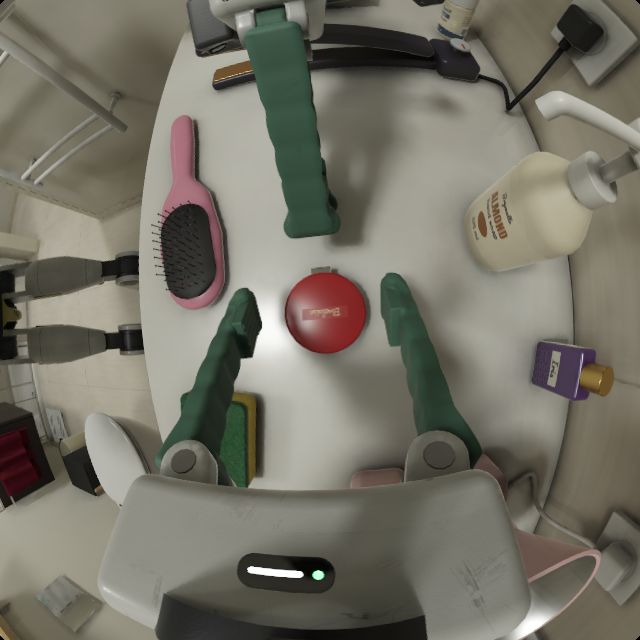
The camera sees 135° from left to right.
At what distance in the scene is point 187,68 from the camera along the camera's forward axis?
23.5 centimetres

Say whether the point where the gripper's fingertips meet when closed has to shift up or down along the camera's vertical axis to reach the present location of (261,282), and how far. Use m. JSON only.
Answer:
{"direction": "up", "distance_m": 0.022}

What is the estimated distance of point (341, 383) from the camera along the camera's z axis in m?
0.232

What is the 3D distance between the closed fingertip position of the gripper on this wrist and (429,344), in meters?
0.085

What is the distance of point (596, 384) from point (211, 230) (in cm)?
34.9

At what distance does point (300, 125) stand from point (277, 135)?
0.038 ft

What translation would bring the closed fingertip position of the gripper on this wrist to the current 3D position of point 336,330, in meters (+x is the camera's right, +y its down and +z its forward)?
(0.014, 0.019, 0.036)

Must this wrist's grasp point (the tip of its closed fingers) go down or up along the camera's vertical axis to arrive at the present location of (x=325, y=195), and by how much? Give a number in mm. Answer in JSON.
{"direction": "up", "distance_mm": 55}

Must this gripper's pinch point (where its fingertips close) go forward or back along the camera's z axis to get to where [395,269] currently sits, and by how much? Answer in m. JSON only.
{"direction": "forward", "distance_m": 0.048}

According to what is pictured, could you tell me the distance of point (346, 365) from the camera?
231 millimetres

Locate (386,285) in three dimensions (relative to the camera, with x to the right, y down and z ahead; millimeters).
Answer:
(39, -20, 156)

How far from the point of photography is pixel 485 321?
21.9 cm

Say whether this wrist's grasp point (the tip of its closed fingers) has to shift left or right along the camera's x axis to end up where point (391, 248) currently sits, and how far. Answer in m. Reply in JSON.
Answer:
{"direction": "right", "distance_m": 0.063}

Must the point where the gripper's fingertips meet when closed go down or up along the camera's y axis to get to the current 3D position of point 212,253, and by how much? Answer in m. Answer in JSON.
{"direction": "up", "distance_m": 0.047}

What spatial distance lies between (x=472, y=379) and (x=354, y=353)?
0.116m

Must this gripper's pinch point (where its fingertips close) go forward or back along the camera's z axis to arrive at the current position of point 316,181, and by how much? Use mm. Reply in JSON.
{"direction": "back", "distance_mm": 51}

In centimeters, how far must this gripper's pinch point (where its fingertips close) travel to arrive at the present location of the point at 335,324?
4.1

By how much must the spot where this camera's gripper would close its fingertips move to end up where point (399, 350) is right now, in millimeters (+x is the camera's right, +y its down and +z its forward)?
(70, 37, 50)

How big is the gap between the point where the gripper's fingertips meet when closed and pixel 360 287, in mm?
64

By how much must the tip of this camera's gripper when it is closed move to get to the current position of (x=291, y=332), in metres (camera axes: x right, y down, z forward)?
(-0.022, 0.021, 0.039)
